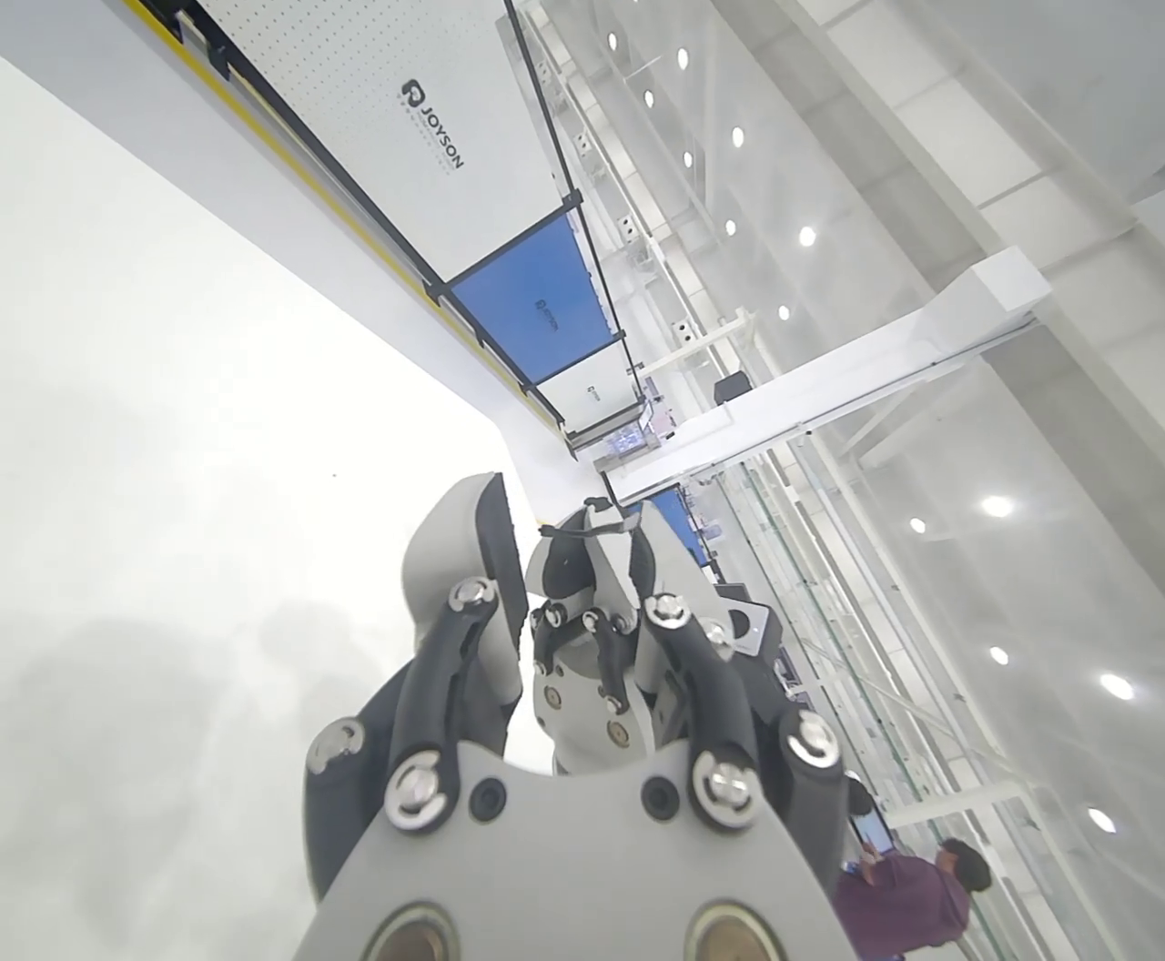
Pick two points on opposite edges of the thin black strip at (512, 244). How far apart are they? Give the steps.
Real span ≈ 101.9 cm
Edge pixels: (451, 288), (581, 195)
Apparent span = √((581 - 451)² + (288 - 195)²) = 160 px
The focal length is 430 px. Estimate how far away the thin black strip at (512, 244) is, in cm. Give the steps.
Distance from the camera = focal length · real span / apparent span = 430 · 101.9 / 160 = 273.9 cm
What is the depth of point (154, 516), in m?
0.220
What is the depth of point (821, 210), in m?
5.342
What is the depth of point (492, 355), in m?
3.715
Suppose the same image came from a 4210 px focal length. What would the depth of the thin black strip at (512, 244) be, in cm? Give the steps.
Distance from the camera = focal length · real span / apparent span = 4210 · 101.9 / 160 = 2681.2 cm
